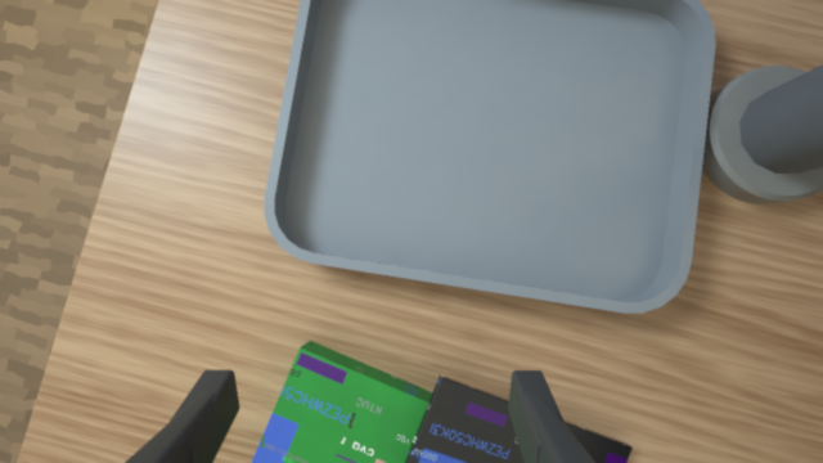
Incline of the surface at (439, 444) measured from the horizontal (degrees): 12
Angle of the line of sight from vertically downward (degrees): 5
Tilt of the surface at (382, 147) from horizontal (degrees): 0
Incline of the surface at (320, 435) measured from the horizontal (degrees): 0
